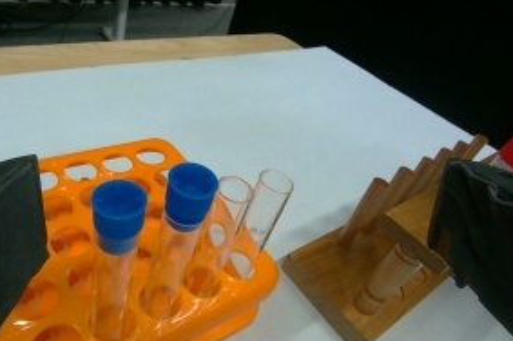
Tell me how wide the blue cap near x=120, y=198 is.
0.014 metres

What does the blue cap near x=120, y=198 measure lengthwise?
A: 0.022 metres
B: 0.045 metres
A

